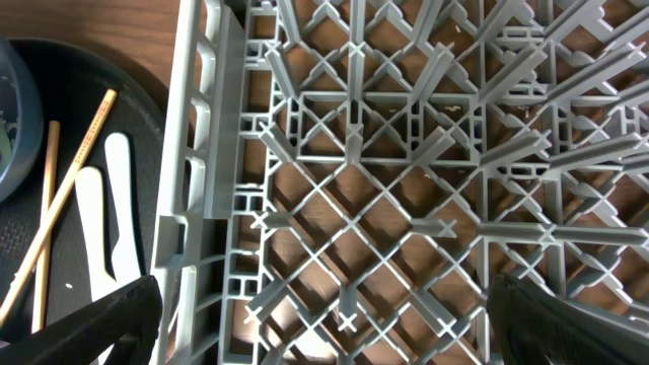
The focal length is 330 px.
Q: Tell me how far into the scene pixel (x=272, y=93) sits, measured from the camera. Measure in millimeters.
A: 281 mm
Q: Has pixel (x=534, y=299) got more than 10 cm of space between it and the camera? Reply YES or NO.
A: NO
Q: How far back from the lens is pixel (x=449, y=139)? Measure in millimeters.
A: 184 mm
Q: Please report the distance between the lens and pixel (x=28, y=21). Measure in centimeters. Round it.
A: 33 cm
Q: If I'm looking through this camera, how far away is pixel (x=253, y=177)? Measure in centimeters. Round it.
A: 29 cm
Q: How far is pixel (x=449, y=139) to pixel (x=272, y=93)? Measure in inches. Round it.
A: 6 in
